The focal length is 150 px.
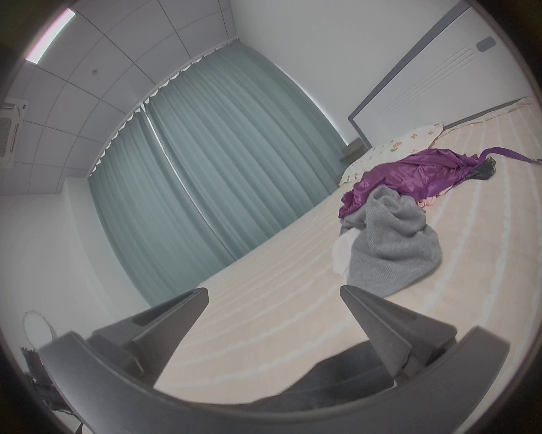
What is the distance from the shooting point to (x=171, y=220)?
1445 millimetres

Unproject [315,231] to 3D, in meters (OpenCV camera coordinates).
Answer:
(0.195, 0.061, 0.614)

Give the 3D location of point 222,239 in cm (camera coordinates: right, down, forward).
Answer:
(-49.4, 22.9, 146.3)

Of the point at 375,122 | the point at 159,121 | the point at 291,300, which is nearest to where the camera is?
the point at 291,300

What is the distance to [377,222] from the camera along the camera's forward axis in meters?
0.197

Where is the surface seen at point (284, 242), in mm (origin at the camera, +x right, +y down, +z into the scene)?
(77, 134, 777)

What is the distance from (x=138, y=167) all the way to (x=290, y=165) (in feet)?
6.069

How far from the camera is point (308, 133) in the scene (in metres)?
1.398

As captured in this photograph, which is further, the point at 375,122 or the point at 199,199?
the point at 199,199

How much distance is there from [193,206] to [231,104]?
47.32 inches

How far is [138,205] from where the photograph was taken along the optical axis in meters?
1.430

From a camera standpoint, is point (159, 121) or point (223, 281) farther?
point (159, 121)

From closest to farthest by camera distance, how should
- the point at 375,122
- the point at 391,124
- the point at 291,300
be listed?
1. the point at 291,300
2. the point at 391,124
3. the point at 375,122

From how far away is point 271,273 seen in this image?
0.515 metres

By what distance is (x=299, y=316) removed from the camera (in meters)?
0.247

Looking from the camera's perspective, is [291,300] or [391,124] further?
[391,124]

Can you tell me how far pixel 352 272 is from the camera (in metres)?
0.220

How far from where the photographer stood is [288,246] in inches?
26.75

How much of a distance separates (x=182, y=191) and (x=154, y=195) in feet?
1.333

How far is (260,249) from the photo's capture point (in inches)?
40.05

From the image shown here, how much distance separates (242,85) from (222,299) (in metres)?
2.019

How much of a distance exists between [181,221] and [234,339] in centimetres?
148.7

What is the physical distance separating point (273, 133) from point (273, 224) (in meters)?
0.928
